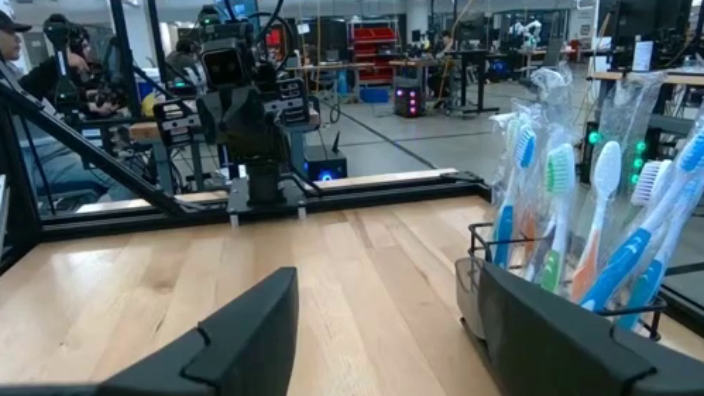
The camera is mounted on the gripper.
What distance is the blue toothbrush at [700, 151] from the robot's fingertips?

Roughly 221 millimetres.

